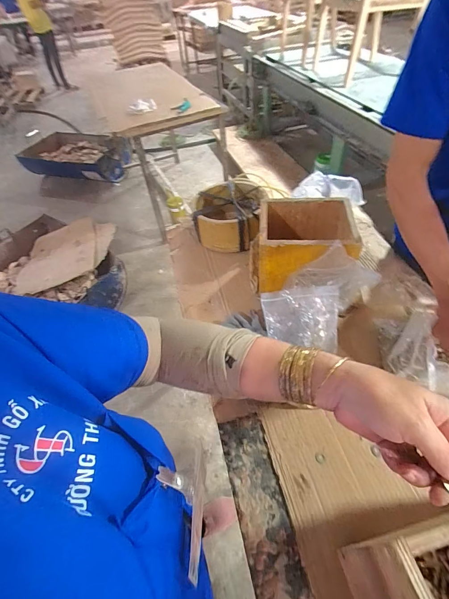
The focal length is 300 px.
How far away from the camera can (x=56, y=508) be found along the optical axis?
0.608 ft

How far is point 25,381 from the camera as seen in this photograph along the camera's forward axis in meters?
0.202

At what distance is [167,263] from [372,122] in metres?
1.611

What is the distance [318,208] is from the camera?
0.760 meters

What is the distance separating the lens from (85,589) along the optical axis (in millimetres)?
173

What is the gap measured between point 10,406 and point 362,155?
2.695 meters

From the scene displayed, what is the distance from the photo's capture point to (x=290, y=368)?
0.281m

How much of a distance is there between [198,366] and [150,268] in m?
1.994

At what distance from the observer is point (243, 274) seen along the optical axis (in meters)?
0.824

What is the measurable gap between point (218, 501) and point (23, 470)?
1208 mm

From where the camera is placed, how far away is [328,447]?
0.535 meters

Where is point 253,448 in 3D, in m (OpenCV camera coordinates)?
(0.052, 0.268, 0.547)

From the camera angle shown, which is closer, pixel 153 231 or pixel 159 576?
pixel 159 576

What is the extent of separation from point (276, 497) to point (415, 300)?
56.4 centimetres

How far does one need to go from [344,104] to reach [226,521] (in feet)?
8.208

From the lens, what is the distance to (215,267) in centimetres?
88.1

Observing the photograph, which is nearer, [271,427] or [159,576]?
[159,576]

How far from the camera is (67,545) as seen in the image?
0.179 m

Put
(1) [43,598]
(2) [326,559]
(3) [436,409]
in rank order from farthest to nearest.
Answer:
(2) [326,559]
(3) [436,409]
(1) [43,598]

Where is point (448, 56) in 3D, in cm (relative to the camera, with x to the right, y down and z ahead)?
(37.1, -40.2, 50.3)

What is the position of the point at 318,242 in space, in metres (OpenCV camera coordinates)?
(0.195, -0.118, 0.631)

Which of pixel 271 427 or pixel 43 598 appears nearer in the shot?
pixel 43 598

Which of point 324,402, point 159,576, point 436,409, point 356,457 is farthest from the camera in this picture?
point 356,457
